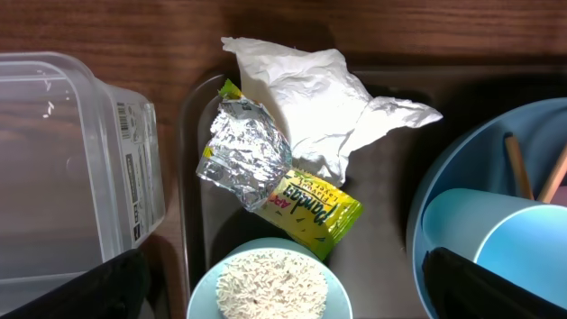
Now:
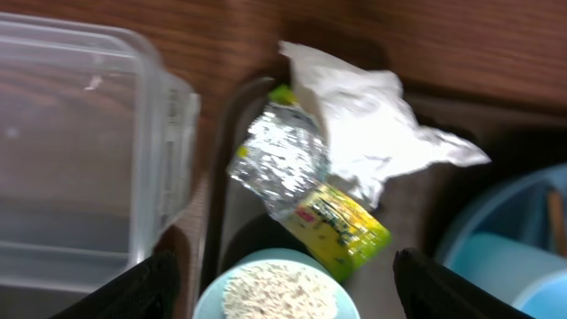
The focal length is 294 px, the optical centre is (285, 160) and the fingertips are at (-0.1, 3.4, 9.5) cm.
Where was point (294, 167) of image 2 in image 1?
[260, 158]
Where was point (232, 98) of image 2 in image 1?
[186, 101]
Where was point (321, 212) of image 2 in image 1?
[294, 196]
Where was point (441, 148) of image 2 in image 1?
[396, 114]
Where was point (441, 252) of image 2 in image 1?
[413, 213]
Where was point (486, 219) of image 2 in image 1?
[452, 174]
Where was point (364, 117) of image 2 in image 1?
[316, 97]
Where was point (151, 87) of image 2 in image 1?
[93, 105]
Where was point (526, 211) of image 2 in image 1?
[490, 161]
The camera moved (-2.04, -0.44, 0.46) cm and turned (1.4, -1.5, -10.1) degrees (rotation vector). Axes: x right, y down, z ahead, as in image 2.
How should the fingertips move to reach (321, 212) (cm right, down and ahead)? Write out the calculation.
Same point in image 1: (294, 196)
Lens distortion: small
Corrected for the turn = (294, 196) rotated by (-1.4, 1.5, 10.1) degrees = (295, 205)
Parallax in x = 295 - 321 = -26 px
Pixels from centre = 295 - 285 = 10 px
Depth = (focal length · move right - pixels from centre · move ahead) / parallax = (294 · (-2.04) - 10 · 0.46) / (-26) = (-599.76 - 4.6) / (-26) = -604.36 / (-26) = 23.2 cm
Right of the camera = (x - centre x) · depth / focal length = (321 - 285) · 23.2 / 294 = 2.8 cm
Down from the camera = (y - centre y) · depth / focal length = (212 - 160) · 23.2 / 294 = 4.1 cm
From the fingertips = (right, down, depth) - fingertips = (2.8, 4.1, 23.2) - (-0.1, 3.4, 9.5) = (2.9, 0.7, 13.7) cm
Between the fingers? no
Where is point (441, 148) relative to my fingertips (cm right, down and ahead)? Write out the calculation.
Same point in image 1: (396, 114)
Lens distortion: small
Corrected for the turn = (396, 114) rotated by (-1.4, 1.5, 10.1) degrees = (410, 142)
Parallax in x = 410 - 441 = -31 px
Pixels from centre = 410 - 285 = 125 px
Depth = (focal length · move right - pixels from centre · move ahead) / parallax = (294 · (-2.04) - 125 · 0.46) / (-31) = (-599.76 - 57.5) / (-31) = -657.26 / (-31) = 21.2 cm
Right of the camera ≈ 11.4 cm
Down from the camera ≈ -0.9 cm
From the fingertips = (right, down, depth) - fingertips = (11.4, -0.9, 21.2) - (-0.1, 3.4, 9.5) = (11.5, -4.3, 11.7) cm
Between the fingers? no
